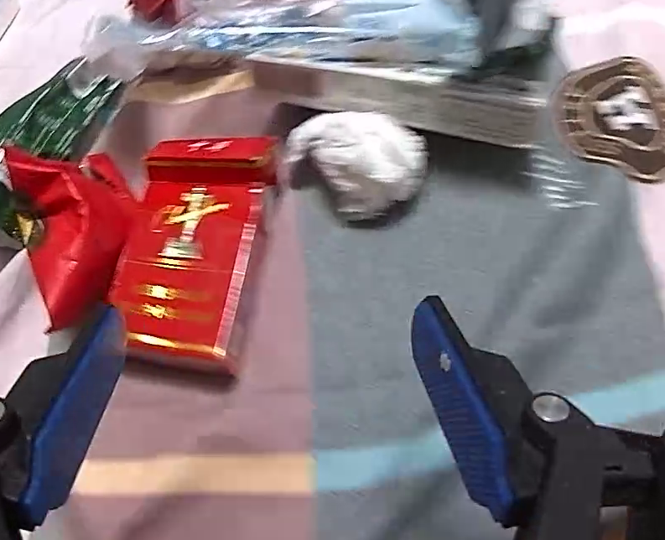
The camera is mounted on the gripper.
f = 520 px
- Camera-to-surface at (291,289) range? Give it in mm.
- Approx. 213 mm.
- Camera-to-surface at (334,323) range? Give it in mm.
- Approx. 204 mm.
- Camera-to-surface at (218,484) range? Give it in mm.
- Approx. 179 mm.
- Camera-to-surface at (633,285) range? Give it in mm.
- Approx. 190 mm.
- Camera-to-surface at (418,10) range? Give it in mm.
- Approx. 210 mm.
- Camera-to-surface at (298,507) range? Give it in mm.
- Approx. 173 mm.
